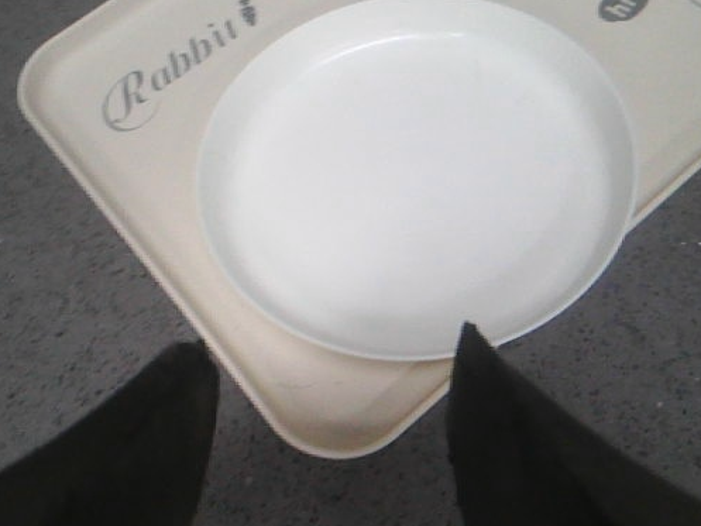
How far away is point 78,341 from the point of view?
30.3 centimetres

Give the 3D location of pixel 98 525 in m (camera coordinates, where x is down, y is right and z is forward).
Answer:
(0.029, -0.028, 0.078)

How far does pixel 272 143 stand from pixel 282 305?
83 mm

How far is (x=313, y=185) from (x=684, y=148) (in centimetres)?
16.5

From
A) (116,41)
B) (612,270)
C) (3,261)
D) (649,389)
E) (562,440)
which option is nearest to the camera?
(562,440)

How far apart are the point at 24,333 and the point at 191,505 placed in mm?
228

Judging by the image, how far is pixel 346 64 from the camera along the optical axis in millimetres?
338

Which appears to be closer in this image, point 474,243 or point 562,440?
point 562,440

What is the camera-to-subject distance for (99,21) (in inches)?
14.35

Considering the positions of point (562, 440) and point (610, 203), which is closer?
point (562, 440)

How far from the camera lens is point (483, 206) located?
0.990ft

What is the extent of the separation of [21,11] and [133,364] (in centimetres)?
22.7

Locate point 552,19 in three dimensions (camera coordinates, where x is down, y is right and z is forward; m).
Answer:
(-0.122, 0.101, 0.345)

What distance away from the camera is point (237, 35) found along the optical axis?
361 mm

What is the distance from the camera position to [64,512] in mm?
70

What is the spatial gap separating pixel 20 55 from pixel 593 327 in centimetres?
32.4

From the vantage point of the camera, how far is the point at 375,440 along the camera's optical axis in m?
0.270

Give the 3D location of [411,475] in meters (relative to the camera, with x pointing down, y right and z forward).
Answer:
(0.081, 0.023, 0.268)

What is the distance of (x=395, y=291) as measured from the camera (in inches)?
11.46

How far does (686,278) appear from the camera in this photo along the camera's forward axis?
28.9cm

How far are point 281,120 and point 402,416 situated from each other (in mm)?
149

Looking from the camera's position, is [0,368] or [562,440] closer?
[562,440]

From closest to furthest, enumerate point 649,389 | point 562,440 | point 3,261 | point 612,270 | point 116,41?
point 562,440, point 649,389, point 612,270, point 3,261, point 116,41
